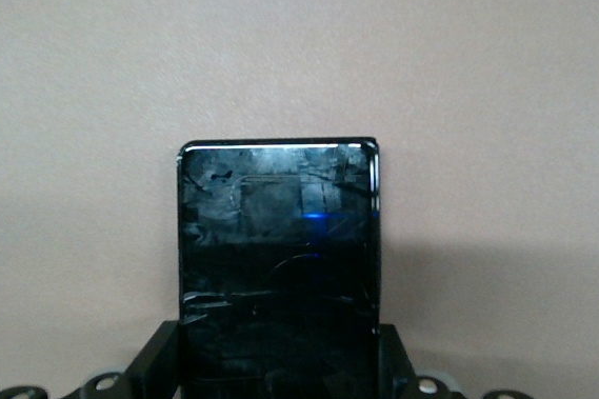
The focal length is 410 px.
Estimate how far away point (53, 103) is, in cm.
16.0
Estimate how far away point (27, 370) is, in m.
0.161
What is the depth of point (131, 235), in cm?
15.9
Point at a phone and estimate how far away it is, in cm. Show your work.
Location: (279, 214)
Edges: (180, 292), (379, 289)
Size in pixels = sqrt((379 - 180)^2 + (292 - 289)^2) = 199 px
True size ≈ 6.7 cm
Distance = focal length * true size / size in pixels = 410 * 6.7 / 199 = 13.8 cm
